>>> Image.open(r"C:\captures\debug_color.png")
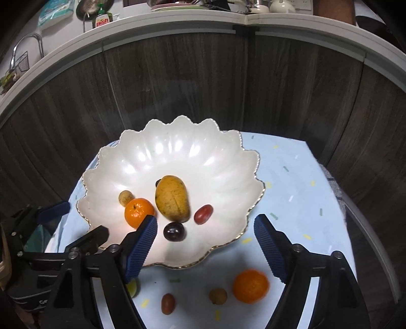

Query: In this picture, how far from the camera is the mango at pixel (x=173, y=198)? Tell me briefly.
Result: 8.3 inches.
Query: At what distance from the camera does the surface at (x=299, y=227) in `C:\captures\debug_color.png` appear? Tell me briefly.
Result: Somewhere near 8.0 inches.
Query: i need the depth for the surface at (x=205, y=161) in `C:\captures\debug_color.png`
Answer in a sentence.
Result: It's 11.7 inches away.
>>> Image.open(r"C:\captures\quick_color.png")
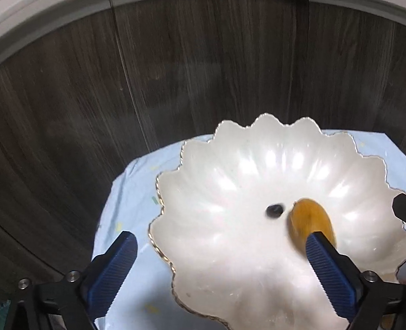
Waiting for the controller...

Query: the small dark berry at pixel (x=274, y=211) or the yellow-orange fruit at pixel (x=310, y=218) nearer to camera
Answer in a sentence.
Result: The yellow-orange fruit is nearer the lens.
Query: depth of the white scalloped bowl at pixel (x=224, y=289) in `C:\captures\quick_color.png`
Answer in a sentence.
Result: The camera is 6.6 inches from the white scalloped bowl at pixel (x=224, y=289) in `C:\captures\quick_color.png`.
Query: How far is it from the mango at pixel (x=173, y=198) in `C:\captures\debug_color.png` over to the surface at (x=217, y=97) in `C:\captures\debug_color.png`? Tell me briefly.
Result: ~16.4 inches
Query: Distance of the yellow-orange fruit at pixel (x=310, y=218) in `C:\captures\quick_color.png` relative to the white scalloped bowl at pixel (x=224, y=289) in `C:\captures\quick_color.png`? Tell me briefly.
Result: About 4.3 inches.
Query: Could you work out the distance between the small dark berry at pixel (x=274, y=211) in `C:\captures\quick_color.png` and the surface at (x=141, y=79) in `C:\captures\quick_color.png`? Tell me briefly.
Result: Straight line: 11.4 inches.
